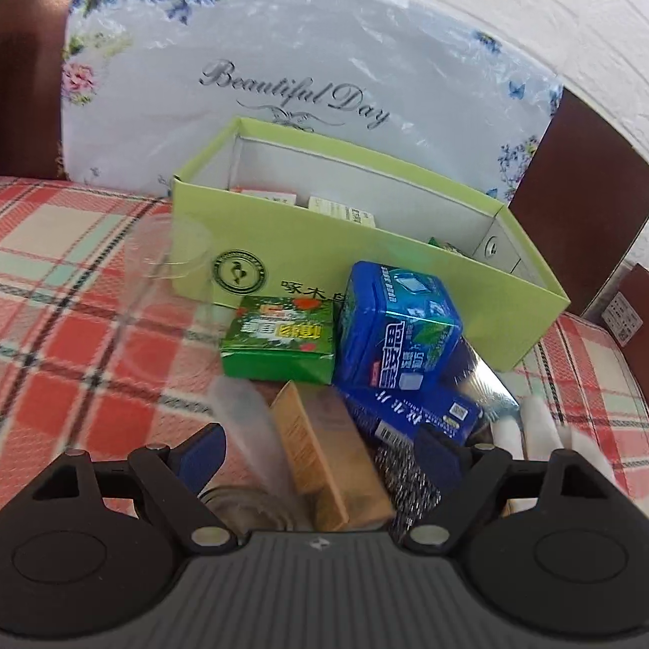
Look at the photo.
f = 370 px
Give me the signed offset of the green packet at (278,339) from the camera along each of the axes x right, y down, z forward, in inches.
(-0.9, 0.0, 7.9)
